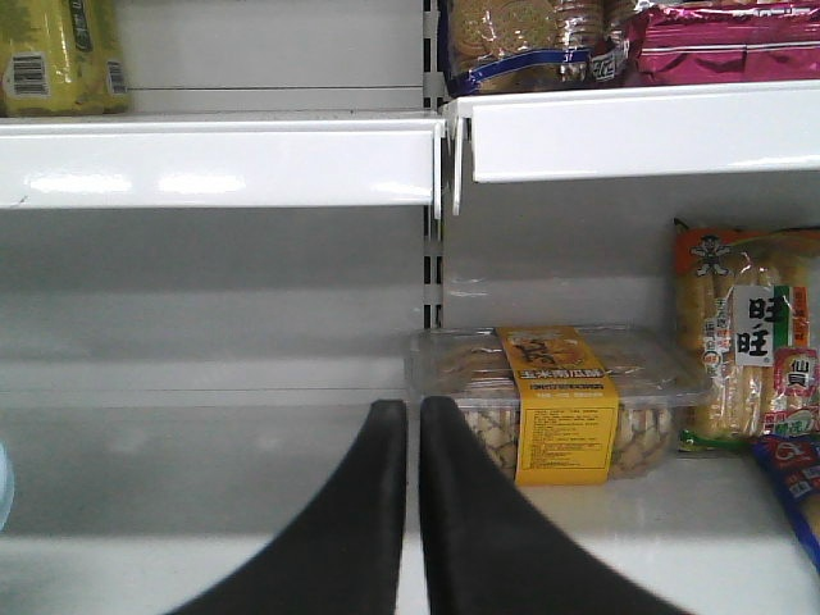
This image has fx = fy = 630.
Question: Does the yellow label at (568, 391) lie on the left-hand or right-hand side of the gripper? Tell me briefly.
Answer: Right, as far as I can tell.

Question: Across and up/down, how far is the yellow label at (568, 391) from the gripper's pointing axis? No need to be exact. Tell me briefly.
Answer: You'd move 5 inches to the right and 7 inches down.

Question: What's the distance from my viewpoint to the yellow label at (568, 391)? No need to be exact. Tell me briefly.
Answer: 19 inches from the camera.

